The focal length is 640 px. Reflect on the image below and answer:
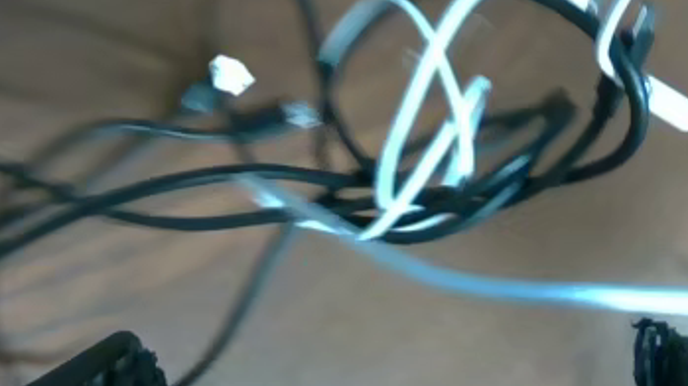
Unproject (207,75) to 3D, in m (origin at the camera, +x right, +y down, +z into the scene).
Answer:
(-0.069, -0.060, 0.333)

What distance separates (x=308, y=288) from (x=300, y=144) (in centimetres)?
7.6

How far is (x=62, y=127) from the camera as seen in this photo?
29.9cm

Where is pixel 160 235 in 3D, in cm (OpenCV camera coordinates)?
(-8.4, 1.9, 30.8)

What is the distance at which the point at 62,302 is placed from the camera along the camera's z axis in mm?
286

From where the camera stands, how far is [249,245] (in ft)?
1.067

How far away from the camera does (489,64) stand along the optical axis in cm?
42.0

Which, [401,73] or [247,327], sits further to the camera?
[401,73]

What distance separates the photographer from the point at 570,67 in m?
0.457

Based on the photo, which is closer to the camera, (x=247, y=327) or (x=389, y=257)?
(x=247, y=327)

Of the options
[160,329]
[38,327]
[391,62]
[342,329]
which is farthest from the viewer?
[391,62]

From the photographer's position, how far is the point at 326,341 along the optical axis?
0.333m

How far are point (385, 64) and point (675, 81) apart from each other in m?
0.286

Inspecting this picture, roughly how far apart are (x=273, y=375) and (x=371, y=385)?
5.4 centimetres

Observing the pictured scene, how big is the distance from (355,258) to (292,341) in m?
0.055

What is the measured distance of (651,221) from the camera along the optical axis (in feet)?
1.509

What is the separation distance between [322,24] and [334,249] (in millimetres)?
130

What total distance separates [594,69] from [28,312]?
39.7cm

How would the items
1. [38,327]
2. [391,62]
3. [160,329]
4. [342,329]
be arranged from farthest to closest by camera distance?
1. [391,62]
2. [342,329]
3. [160,329]
4. [38,327]

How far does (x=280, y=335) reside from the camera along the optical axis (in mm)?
323

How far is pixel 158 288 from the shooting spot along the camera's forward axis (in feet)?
0.995

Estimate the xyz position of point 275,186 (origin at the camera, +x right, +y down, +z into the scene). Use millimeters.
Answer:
(-35, -4, 337)

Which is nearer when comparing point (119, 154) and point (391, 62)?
point (119, 154)
